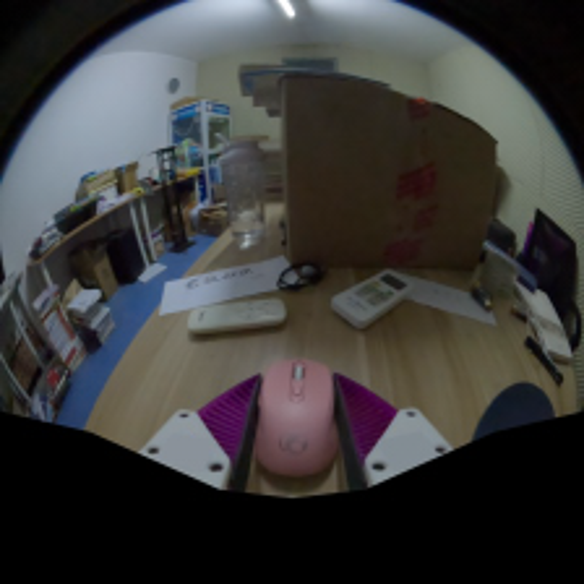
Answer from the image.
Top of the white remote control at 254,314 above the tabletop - 0.016 metres
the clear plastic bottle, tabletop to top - 0.205 metres
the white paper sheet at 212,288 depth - 0.339 metres
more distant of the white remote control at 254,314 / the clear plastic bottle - The clear plastic bottle
